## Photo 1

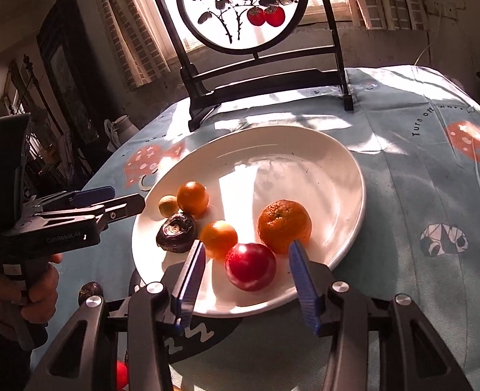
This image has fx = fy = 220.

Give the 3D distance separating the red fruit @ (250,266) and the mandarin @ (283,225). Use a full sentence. Measured point to point, the red fruit @ (250,266) and the mandarin @ (283,225) are 40 mm apart.
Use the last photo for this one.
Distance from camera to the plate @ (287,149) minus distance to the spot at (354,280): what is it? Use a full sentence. The distance from the camera to the plate @ (287,149) exceeds that to the spot at (354,280) by 137 mm.
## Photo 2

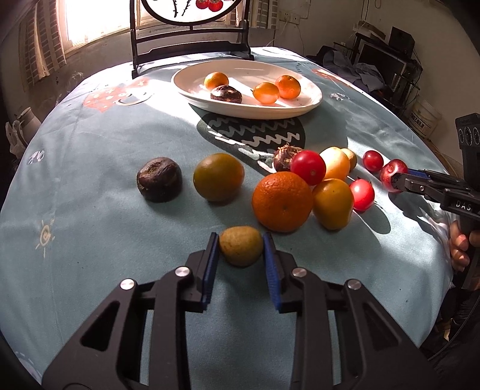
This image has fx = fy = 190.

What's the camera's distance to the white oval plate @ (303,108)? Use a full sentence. From where the picture was taken, the white oval plate @ (303,108) is about 211 mm away.
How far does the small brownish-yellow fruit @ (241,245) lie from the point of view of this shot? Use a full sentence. In this image, the depth of the small brownish-yellow fruit @ (241,245) is roughly 107 mm.
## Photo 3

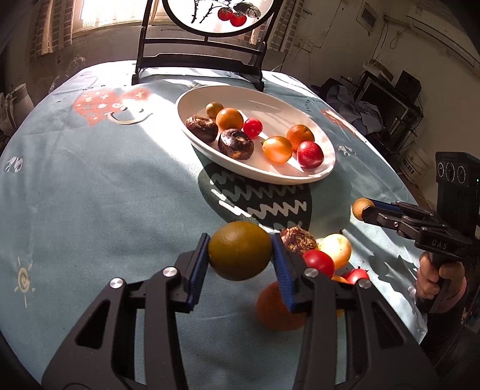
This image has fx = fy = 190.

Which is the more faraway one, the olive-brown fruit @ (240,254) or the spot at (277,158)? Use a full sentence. Between the olive-brown fruit @ (240,254) and the spot at (277,158), the one lying at greater depth is the spot at (277,158).
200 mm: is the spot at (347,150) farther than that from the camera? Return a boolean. true
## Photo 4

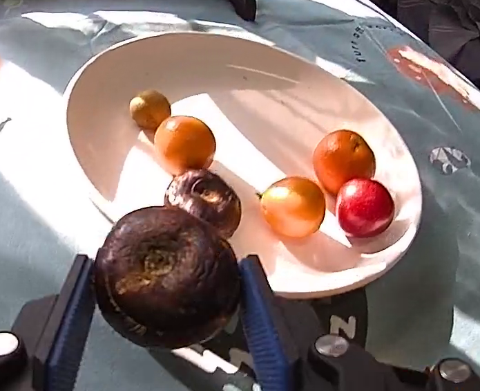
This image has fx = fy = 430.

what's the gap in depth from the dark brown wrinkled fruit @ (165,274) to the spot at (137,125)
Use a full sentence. The range offset of the spot at (137,125) beyond the dark brown wrinkled fruit @ (165,274) is 181 mm.
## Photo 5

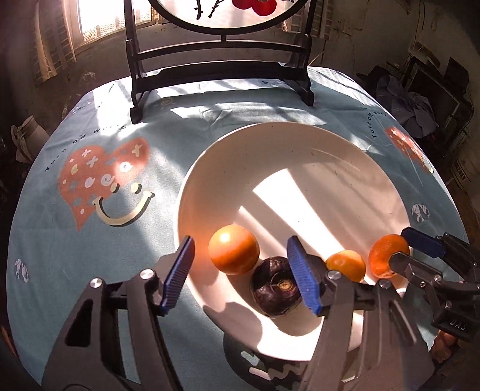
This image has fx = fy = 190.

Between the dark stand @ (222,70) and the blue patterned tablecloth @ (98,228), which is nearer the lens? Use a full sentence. Between the dark stand @ (222,70) and the blue patterned tablecloth @ (98,228), the nearer to the camera turns out to be the blue patterned tablecloth.
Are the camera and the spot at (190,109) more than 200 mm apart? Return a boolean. true
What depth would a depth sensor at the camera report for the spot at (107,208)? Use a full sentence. The spot at (107,208) lies at roughly 171 mm from the camera.
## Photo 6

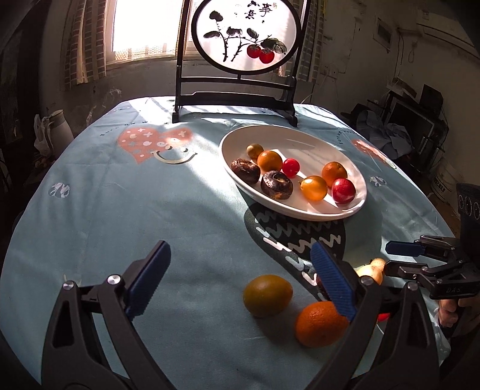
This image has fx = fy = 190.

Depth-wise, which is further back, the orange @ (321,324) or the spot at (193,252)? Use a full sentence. Of the orange @ (321,324) and the spot at (193,252), the camera is farther from the spot at (193,252).
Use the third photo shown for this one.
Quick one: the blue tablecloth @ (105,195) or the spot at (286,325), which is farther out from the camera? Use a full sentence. From the camera's viewpoint, the farther of the spot at (286,325) and the blue tablecloth @ (105,195) is the blue tablecloth @ (105,195).
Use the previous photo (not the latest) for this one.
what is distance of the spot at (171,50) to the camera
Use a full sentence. The z-distance from the camera to the spot at (171,50) is 245 mm.
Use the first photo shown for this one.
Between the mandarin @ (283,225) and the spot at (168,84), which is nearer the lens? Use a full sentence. When the spot at (168,84) and the mandarin @ (283,225) are compared by distance to the camera, the closer is the mandarin @ (283,225).
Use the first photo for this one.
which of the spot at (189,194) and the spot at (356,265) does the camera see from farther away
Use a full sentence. Of the pair the spot at (189,194) and the spot at (356,265), the one farther out is the spot at (189,194).
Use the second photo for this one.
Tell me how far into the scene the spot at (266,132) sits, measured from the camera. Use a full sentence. In camera coordinates, the spot at (266,132) has a depth of 225 mm.
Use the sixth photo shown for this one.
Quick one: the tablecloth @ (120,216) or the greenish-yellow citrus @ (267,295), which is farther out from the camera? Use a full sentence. Of the greenish-yellow citrus @ (267,295) and the tablecloth @ (120,216), the one sitting further away is the tablecloth.
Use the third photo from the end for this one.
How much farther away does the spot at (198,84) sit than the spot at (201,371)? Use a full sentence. Taking the spot at (201,371) as the reference, the spot at (198,84) is farther away by 154 mm.
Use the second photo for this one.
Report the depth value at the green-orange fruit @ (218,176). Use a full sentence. The distance from the camera to the green-orange fruit @ (218,176) is 136 mm.
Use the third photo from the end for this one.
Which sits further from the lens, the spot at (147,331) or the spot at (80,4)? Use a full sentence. Between the spot at (80,4) and the spot at (147,331), the greater distance from the camera belongs to the spot at (80,4).
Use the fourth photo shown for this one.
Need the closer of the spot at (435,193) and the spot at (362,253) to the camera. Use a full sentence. Comparing the spot at (435,193) with the spot at (362,253), the nearer to the camera is the spot at (362,253).
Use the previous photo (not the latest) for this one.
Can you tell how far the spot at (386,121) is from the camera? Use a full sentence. The estimated depth of the spot at (386,121) from the camera is 325 mm.
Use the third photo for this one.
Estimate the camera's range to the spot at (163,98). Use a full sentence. The estimated depth of the spot at (163,98) from the camera is 288 mm.
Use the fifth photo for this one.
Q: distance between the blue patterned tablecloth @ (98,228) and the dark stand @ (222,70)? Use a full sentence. The direct distance between the blue patterned tablecloth @ (98,228) and the dark stand @ (222,70) works out to 341 mm.
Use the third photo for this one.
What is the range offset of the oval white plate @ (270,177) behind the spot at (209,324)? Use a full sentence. The offset in depth of the oval white plate @ (270,177) relative to the spot at (209,324) is 73 mm.
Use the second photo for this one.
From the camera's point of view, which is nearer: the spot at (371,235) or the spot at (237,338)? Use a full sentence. Comparing the spot at (371,235) and the spot at (237,338), the smaller distance from the camera belongs to the spot at (237,338).
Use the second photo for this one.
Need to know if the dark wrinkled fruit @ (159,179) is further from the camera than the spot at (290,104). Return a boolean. false
